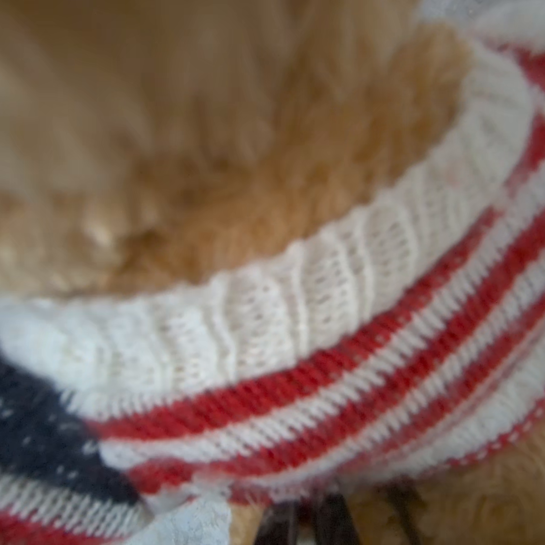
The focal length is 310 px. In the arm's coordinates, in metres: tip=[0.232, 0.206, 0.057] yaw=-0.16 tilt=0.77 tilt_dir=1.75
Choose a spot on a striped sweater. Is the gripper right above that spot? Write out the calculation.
Striped sweater: pixel (65, 381)
Where the gripper would land: (326, 440)
Gap right in the image ≈ -0.025 m
Gap up in the image ≈ 0.025 m
Image right, in the arm's axes = (cos(yaw), sin(yaw)) = (cos(-0.16), sin(-0.16)) = (0.987, -0.159)
Image up, in the arm's axes = (-sin(yaw), cos(yaw)) = (0.159, 0.987)
Move = gap right × image right + gap up × image up = -0.025 × (0.987, -0.159) + 0.025 × (0.159, 0.987) = (-0.021, 0.029) m
Target = tip + move = (0.232, 0.206) + (-0.021, 0.029) = (0.211, 0.235) m
Distance to move = √((-0.021)² + 0.029²) = 0.036 m
Lined up (within 0.02 m)? 0.036 ≥ 0.02, so no
